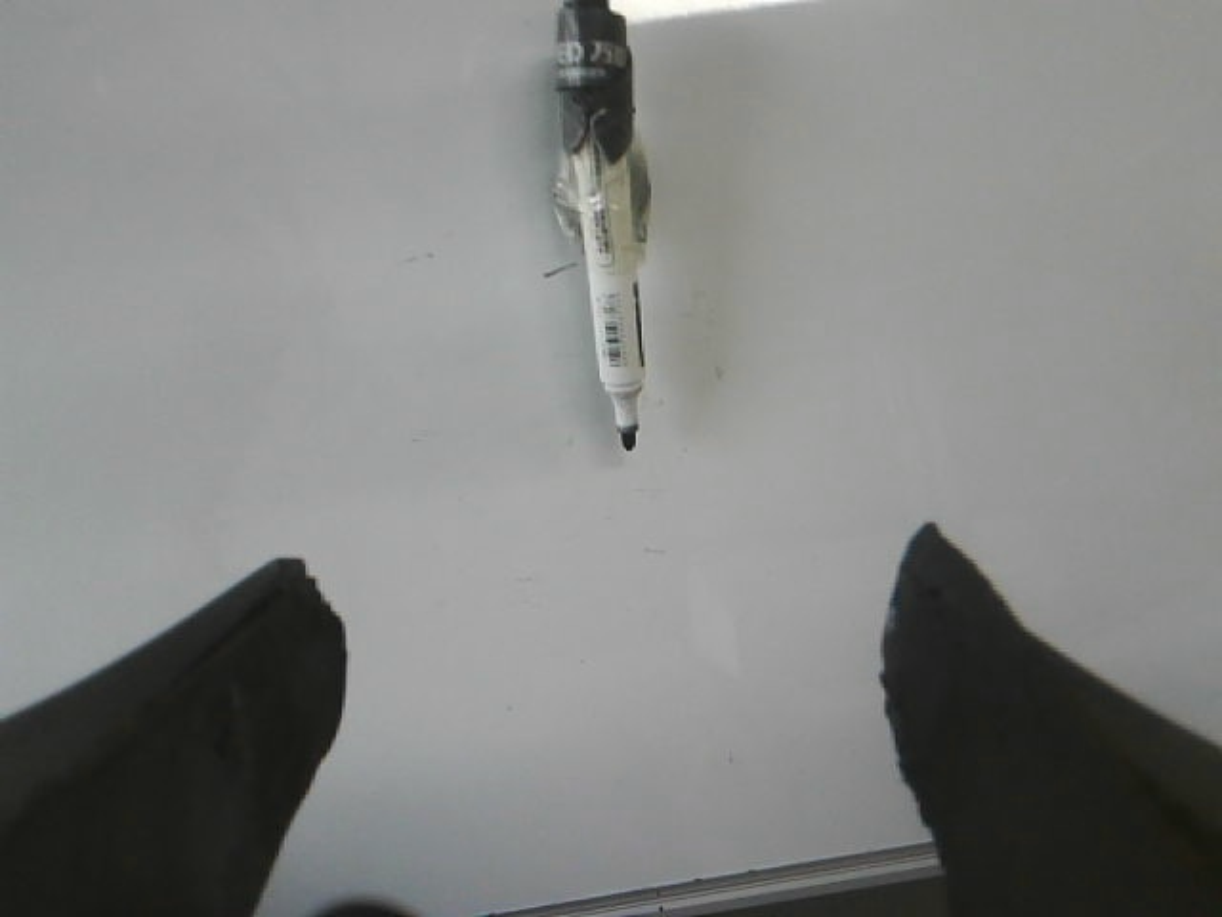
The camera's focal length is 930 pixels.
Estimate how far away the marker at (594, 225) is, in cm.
27.7
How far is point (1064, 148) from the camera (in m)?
0.30
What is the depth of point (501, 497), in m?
0.33
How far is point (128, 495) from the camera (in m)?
0.32
